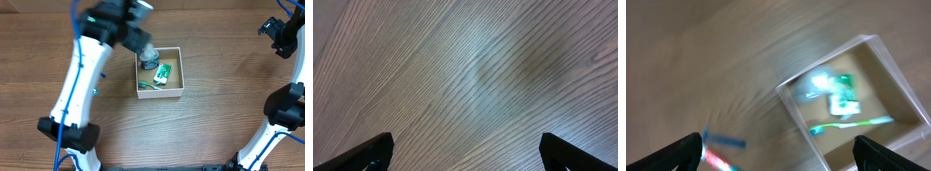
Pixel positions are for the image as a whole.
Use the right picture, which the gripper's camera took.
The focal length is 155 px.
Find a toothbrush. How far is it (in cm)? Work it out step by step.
Pixel: (850, 124)
Edge pixels: (809, 131), (891, 117)
Apparent size = sqrt((891 - 809)^2 + (131 - 117)^2) = 83 px
True size: about 18.9 cm
Distance = focal length * true size / apparent size = 155 * 18.9 / 83 = 35.3 cm
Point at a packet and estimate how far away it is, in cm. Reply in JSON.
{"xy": [843, 95], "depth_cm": 36.1}
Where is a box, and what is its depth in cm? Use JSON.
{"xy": [790, 102], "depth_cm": 38.6}
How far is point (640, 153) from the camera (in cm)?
42.4
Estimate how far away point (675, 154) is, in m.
0.07
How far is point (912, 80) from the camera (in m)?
0.36
